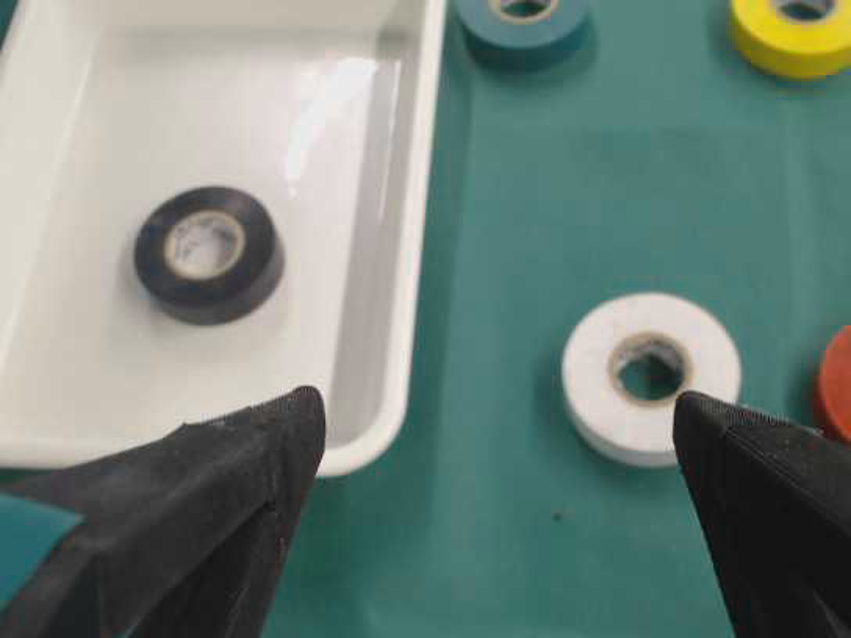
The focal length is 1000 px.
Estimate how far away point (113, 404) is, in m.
0.46
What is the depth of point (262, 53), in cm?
54.6
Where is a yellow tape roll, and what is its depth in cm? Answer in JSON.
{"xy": [815, 46], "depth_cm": 51.0}
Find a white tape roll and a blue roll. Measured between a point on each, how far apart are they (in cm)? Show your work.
White tape roll: at (623, 426), depth ≈ 42.6 cm
Blue roll: at (517, 35), depth ≈ 52.5 cm
Offset in the image plane ≈ 20.6 cm
Depth offset = 52.5 - 42.6 = 9.9 cm
Straight-line distance = √(offset in the image plane² + depth offset²) = √(20.6² + 9.9²) = 22.9 cm
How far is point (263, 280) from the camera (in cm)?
46.6
